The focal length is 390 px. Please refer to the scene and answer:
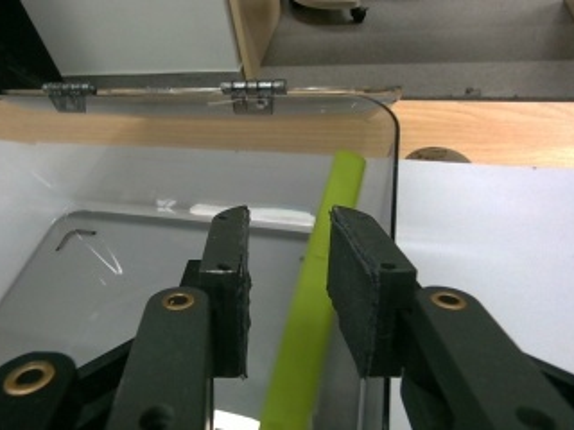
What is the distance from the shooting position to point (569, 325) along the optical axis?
0.195 metres

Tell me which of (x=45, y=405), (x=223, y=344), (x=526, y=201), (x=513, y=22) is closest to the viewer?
(x=45, y=405)

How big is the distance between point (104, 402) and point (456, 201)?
233 millimetres

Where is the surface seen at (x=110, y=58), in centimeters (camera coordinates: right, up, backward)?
(-68.1, 60.5, -144.2)

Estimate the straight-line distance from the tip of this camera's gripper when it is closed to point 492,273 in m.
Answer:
0.152

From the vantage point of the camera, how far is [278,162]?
0.285 metres

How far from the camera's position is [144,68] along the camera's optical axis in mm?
1466

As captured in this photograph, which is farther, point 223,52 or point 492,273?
point 223,52

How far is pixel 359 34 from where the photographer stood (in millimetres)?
1618

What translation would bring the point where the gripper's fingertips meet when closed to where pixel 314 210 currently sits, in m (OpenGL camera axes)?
(0.018, 0.009, -0.142)

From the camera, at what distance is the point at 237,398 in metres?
0.184

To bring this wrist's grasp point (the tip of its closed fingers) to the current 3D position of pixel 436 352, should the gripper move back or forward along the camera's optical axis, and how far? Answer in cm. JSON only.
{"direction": "back", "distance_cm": 5.1}

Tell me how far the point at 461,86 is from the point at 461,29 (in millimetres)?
379

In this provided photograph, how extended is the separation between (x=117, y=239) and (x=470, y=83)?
4.513ft

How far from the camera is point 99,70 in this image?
1501mm

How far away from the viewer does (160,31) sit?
4.355 feet

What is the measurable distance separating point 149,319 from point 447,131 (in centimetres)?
30.7

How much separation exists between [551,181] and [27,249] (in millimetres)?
342

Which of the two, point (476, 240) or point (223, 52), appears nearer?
point (476, 240)

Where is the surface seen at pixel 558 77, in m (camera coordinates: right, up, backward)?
(0.862, 0.438, -1.307)

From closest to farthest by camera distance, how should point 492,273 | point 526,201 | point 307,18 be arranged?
point 492,273 → point 526,201 → point 307,18

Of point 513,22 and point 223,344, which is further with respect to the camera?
point 513,22

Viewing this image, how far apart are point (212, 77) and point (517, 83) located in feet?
3.409

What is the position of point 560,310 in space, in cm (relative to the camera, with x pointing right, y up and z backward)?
(13.2, -4.7, -20.0)

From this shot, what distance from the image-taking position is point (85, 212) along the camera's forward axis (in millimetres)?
275

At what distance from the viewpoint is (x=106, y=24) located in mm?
1327

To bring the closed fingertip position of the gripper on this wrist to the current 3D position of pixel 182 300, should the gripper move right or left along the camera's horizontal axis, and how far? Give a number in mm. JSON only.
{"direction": "left", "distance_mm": 19}
